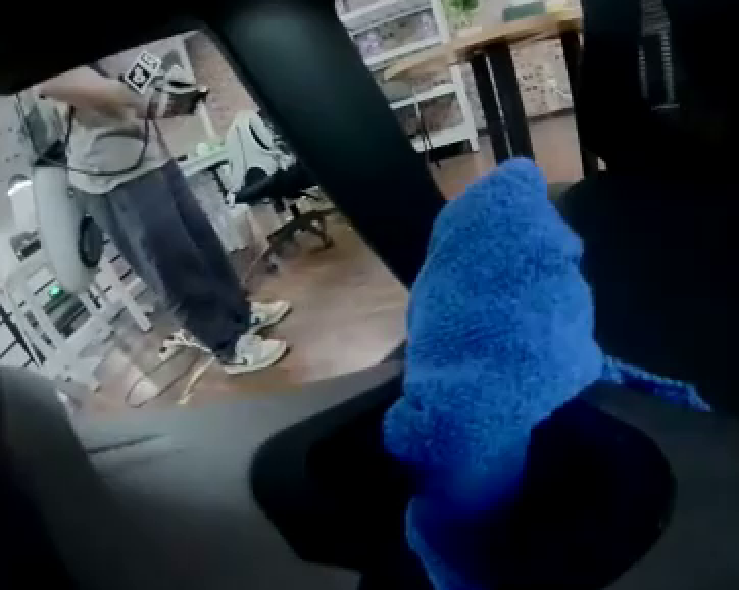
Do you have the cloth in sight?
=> Yes.
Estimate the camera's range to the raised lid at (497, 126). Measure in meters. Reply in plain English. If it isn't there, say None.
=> None
